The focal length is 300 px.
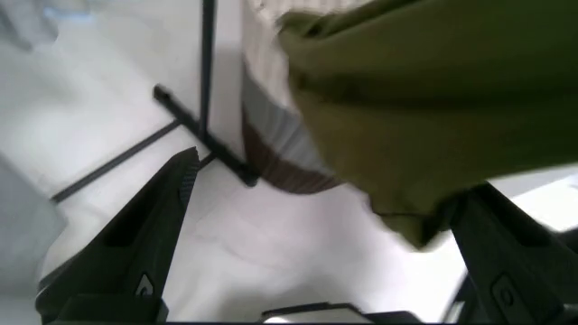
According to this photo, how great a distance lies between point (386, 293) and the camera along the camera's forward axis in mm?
762

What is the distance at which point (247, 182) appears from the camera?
2.604 feet

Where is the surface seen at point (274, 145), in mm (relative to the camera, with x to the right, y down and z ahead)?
(-31, -39, 661)

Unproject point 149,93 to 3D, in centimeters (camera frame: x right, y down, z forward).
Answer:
(-40.1, -20.2, 84.3)

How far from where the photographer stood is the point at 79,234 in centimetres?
63.8

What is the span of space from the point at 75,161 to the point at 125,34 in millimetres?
455

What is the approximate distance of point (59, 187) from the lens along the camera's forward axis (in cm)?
66.6

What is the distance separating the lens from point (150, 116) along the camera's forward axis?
811 millimetres

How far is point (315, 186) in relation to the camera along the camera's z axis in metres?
0.768

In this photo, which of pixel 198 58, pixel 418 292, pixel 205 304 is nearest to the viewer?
pixel 205 304

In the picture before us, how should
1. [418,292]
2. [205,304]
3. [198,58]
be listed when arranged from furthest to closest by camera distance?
[198,58]
[418,292]
[205,304]

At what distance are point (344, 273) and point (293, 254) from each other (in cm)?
14.3

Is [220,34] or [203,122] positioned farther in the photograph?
[220,34]

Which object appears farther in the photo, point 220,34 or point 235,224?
point 220,34

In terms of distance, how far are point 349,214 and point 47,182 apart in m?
0.757

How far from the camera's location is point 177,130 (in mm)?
812

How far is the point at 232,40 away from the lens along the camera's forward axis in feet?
3.391

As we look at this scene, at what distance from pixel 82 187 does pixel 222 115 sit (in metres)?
0.403

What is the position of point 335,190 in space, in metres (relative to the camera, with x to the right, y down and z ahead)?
(0.140, 0.082, 0.865)

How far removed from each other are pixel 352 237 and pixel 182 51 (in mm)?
788

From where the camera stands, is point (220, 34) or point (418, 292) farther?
point (220, 34)

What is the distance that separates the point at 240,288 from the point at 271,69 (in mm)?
494

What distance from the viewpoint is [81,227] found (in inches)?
25.36
